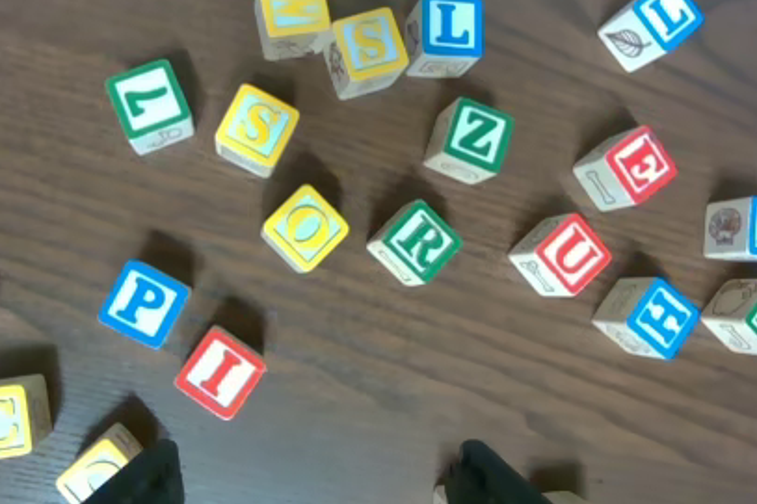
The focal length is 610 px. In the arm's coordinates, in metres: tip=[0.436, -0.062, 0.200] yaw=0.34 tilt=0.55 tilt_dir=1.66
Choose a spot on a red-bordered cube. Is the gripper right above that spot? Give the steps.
Red-bordered cube: pixel (222, 372)
Spot straight below the gripper: (247, 367)
Offset right in the image: about -0.011 m
Offset up in the image: about -0.002 m
Image right, in the arm's axes = (cos(yaw), sin(yaw)) = (cos(0.34), sin(0.34)) = (0.943, 0.333)
Image up, in the arm's axes = (-sin(yaw), cos(yaw)) = (-0.333, 0.943)
Move = offset right * image right + offset up * image up = -0.011 * (0.943, 0.333) + (-0.002) * (-0.333, 0.943) = (-0.010, -0.006) m
New position = tip + move = (0.436, -0.062) + (-0.010, -0.006) = (0.426, -0.068) m
Length of the move = sqrt((-0.010)^2 + (-0.006)^2) = 0.012 m
Lined up (within 0.02 m)? 0.012 < 0.02, so yes
